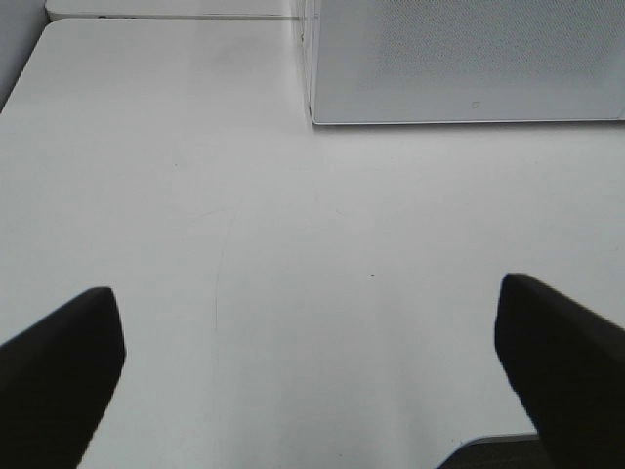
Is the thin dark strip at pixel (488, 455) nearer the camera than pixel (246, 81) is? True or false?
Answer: True.
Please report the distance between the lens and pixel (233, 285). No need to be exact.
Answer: 0.40 m.
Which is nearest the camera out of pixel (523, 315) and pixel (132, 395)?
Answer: Pixel (523, 315), it seems.
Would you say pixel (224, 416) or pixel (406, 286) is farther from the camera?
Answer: pixel (406, 286)
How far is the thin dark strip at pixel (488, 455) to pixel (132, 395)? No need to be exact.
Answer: My estimate is 0.24 m.
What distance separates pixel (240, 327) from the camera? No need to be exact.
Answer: 0.37 m from the camera.
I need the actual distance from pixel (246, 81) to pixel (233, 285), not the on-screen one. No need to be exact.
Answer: Roughly 0.29 m.
